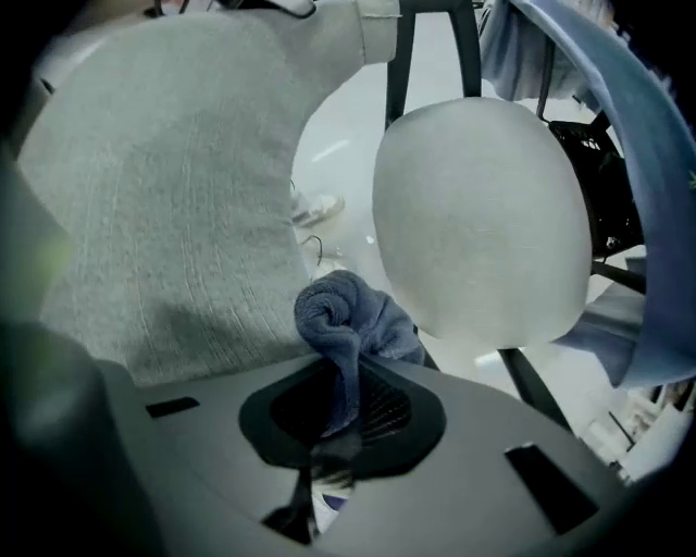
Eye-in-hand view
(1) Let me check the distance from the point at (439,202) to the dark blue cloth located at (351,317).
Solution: 20 cm.
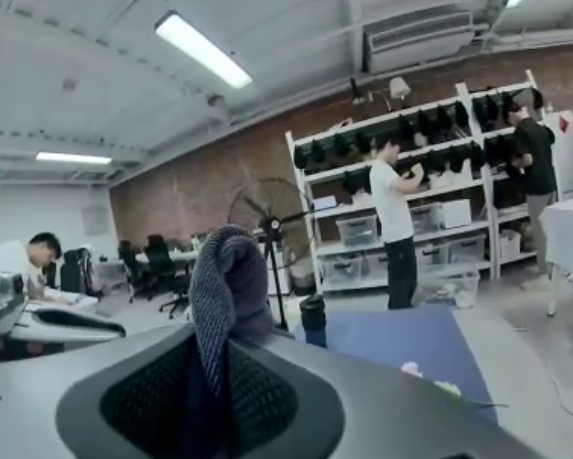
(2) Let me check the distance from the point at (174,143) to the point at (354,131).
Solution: 318 cm.
